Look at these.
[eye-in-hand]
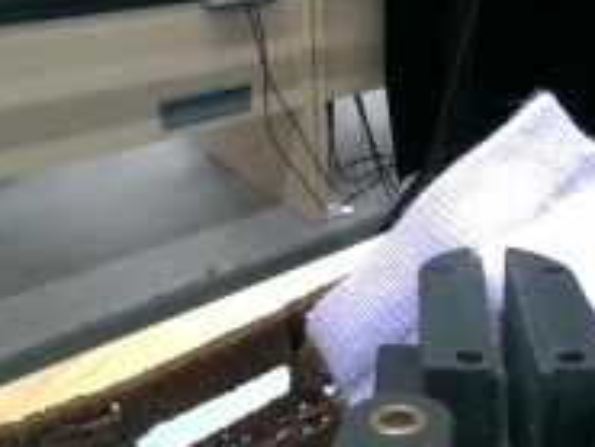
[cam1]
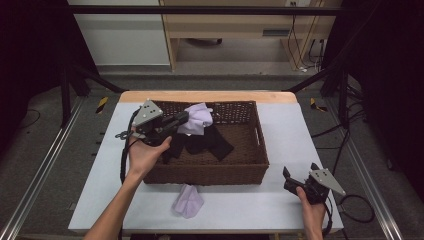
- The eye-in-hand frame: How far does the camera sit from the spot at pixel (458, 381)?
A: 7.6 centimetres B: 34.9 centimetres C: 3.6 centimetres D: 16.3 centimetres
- A
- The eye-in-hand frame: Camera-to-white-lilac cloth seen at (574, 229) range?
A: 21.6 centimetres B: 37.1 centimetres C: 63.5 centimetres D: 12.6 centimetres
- D
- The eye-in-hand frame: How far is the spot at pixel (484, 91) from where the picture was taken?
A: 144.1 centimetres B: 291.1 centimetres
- A
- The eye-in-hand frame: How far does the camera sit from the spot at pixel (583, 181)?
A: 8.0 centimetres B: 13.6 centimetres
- B
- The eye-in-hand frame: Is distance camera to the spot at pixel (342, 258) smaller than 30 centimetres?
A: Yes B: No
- B
